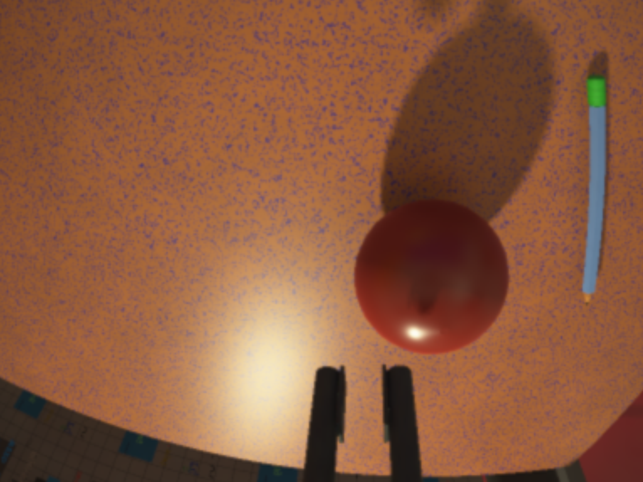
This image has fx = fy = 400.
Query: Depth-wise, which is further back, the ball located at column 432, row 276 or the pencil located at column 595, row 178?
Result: pencil
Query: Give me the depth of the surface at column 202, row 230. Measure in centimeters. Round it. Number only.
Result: 20
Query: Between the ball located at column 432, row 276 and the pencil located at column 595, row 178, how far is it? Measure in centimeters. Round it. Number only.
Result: 11
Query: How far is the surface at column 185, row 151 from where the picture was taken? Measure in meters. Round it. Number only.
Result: 0.18
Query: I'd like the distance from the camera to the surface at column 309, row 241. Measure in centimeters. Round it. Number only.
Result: 20
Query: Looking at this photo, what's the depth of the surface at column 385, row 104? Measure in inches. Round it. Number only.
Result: 6
